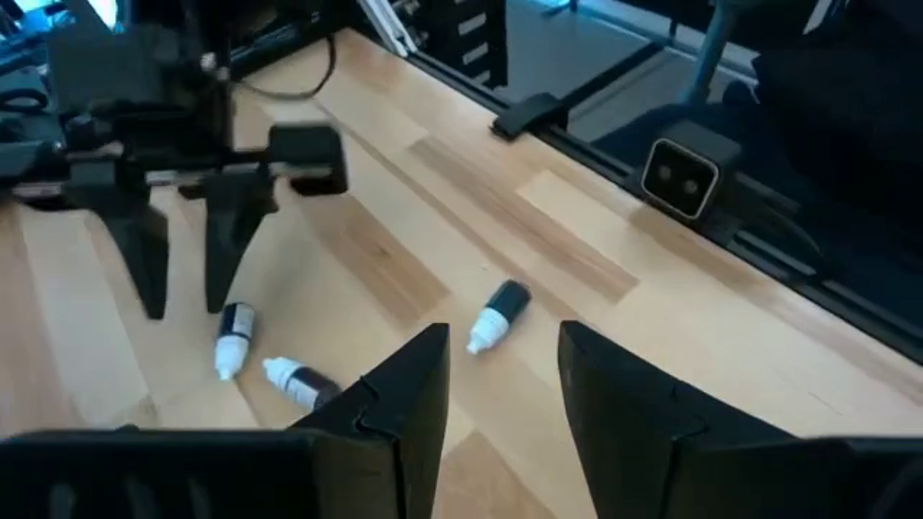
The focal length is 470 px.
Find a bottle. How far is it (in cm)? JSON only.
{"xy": [508, 303], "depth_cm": 26.4}
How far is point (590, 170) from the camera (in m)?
0.343
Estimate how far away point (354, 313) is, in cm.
29.3
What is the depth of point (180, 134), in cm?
25.1
